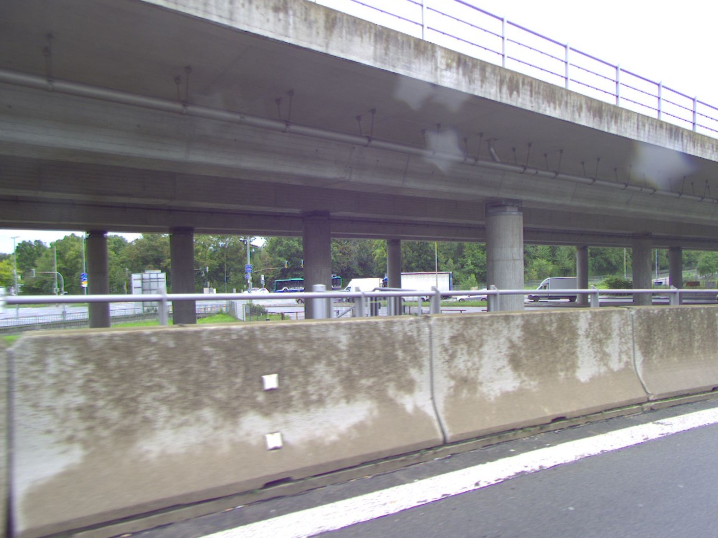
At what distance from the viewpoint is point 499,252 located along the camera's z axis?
1677cm

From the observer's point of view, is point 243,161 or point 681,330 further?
point 243,161

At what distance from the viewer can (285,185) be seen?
19700 millimetres

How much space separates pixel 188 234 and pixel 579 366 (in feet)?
75.8

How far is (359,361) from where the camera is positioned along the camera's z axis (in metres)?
3.87

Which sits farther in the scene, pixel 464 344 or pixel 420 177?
pixel 420 177

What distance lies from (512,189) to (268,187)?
8868mm

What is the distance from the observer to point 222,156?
1051cm

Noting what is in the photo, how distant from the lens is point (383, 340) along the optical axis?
13.3ft

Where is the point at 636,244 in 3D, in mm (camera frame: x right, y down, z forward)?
(20009, -1701, 37585)

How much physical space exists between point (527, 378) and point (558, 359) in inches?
19.4

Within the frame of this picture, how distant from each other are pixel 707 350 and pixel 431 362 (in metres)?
4.63

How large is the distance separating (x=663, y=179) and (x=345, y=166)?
15.8m

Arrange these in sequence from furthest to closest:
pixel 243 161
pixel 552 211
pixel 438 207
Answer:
pixel 552 211
pixel 438 207
pixel 243 161

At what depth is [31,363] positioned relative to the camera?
30.0m

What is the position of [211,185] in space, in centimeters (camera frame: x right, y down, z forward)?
(-532, -287, 1784)

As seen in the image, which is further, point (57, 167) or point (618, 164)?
point (618, 164)

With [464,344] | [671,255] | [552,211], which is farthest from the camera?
[671,255]

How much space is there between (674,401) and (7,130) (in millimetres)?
10431

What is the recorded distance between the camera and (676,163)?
60.7 feet

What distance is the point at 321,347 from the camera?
365cm

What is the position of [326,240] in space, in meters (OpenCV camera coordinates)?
(-1.39, -1.15, 20.97)

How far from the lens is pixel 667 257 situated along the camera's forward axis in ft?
188
